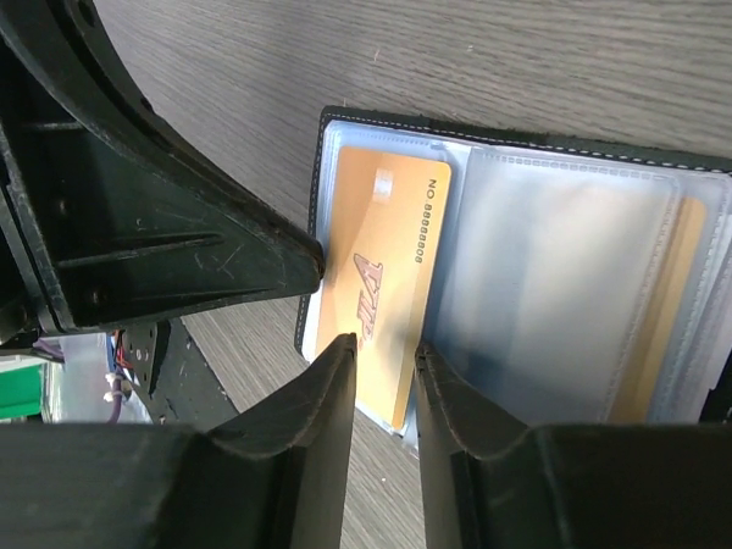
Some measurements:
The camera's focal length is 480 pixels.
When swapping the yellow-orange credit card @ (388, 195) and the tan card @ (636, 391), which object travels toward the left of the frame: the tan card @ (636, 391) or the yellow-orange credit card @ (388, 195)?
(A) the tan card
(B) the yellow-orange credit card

A

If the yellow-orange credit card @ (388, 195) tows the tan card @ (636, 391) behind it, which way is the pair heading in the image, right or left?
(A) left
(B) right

A

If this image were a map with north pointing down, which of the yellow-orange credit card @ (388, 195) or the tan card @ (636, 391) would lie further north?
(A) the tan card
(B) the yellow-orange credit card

A

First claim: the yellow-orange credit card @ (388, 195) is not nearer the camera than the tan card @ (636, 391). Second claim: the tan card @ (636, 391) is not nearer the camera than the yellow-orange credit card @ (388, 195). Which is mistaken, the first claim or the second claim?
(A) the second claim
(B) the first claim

A

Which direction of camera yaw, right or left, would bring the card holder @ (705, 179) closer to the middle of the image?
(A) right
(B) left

A

